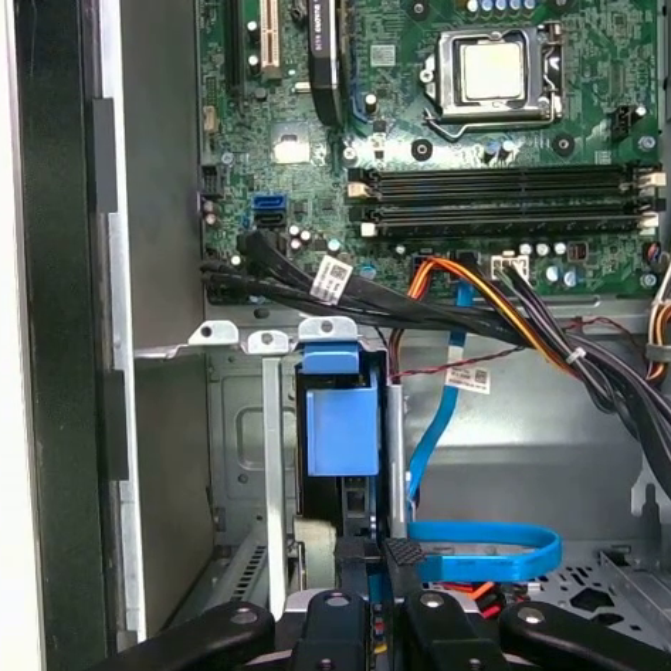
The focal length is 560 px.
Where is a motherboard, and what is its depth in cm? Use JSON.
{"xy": [385, 134], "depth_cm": 30.3}
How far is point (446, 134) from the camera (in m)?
0.300
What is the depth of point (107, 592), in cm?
15.8
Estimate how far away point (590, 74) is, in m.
0.297
